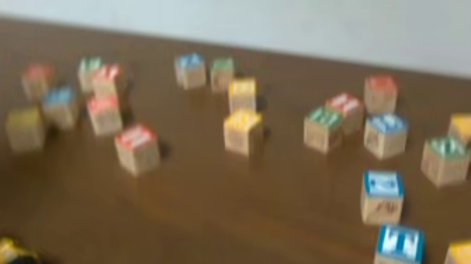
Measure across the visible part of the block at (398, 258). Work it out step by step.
Physical size ≈ 3.0 cm
Edge pixels: (375, 254), (421, 262)
Size in the image = √((421 − 375)² + (262 − 254)²) = 47 px
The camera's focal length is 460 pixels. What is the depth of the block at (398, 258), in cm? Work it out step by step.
Distance from the camera = focal length × physical size ÷ size in the image = 460 × 3.0 ÷ 47 = 29.4 cm
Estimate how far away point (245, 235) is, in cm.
36.5
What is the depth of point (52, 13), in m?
0.810
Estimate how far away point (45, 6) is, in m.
0.808
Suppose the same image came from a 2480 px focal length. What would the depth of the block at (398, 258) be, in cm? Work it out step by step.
Distance from the camera = focal length × physical size ÷ size in the image = 2480 × 3.0 ÷ 47 = 158.3 cm
